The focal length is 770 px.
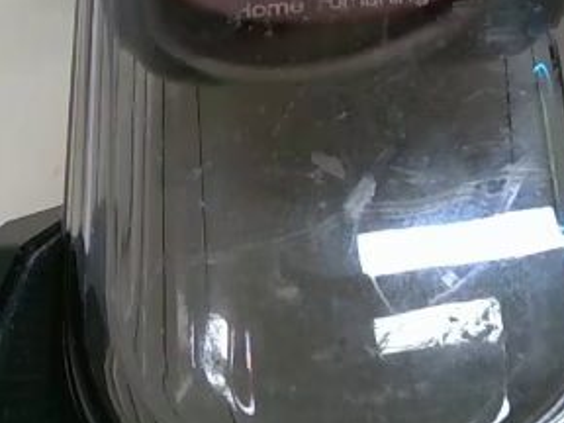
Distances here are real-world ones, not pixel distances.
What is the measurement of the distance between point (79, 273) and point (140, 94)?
0.069 ft

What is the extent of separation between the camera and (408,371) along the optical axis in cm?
7.7

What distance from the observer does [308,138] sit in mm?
85

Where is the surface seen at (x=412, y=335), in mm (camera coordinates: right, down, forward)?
(13, 13, 78)

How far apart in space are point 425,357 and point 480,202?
1.7 centimetres

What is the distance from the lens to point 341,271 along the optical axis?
0.081 m

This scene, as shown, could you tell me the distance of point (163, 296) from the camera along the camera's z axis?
8.1cm

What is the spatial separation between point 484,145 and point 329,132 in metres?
0.017

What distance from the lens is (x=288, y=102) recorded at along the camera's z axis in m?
0.086

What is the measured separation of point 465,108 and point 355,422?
35mm

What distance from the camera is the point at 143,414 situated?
0.254ft

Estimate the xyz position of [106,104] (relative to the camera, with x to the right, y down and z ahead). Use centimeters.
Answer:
(-2.0, -1.2, 8.7)

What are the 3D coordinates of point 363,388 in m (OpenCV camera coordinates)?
(0.008, 0.018, 0.077)

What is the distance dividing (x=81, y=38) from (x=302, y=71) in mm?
28

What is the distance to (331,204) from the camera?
0.083 m

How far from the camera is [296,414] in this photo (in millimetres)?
77

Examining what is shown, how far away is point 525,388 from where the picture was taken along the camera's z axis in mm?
75
